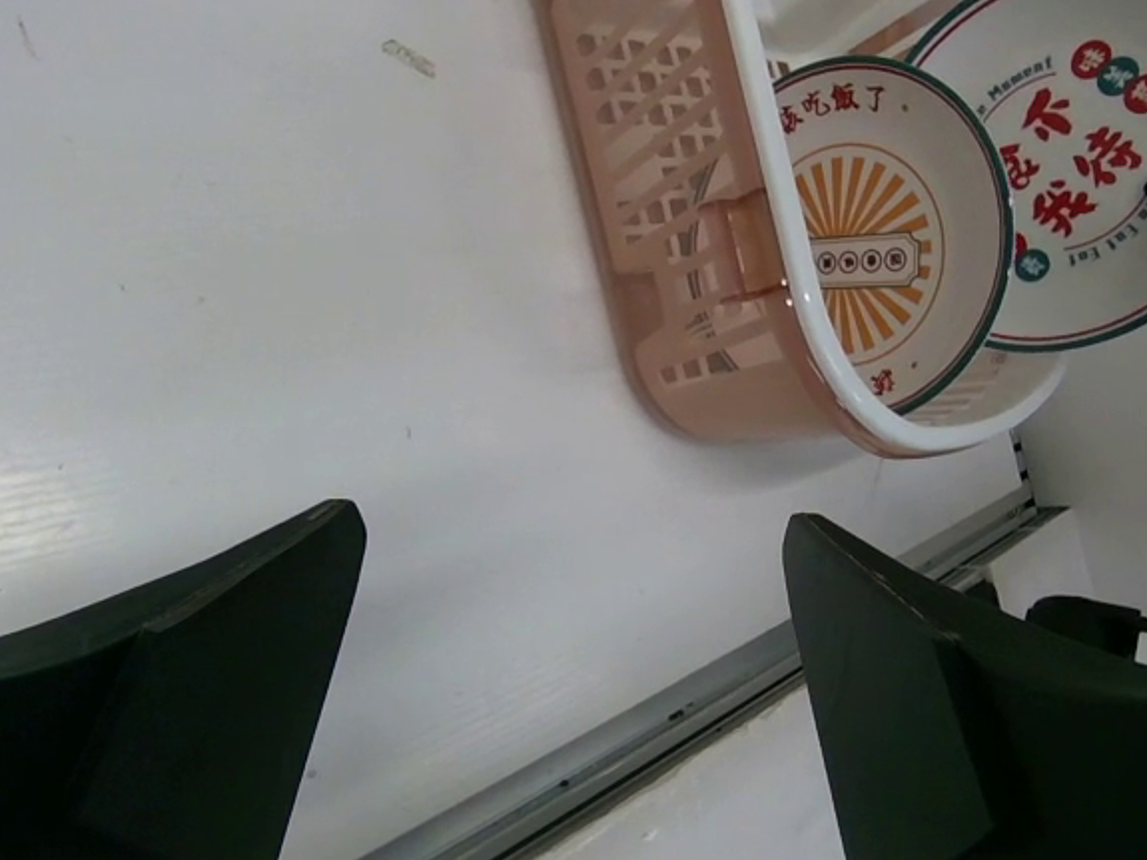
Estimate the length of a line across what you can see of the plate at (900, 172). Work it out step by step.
Real span ~ 17.0 cm
Edge pixels: (872, 58), (947, 383)
Span in pixels = sqrt((947 - 872)**2 + (383 - 58)**2) = 334 px
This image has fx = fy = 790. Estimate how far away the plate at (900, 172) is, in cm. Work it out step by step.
Depth = focal length * real span / span in pixels = 790 * 17.0 / 334 = 40.2 cm
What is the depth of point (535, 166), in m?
0.46
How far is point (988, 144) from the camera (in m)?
0.36
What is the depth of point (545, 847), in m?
0.40
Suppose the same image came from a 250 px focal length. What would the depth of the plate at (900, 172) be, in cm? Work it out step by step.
Depth = focal length * real span / span in pixels = 250 * 17.0 / 334 = 12.7 cm
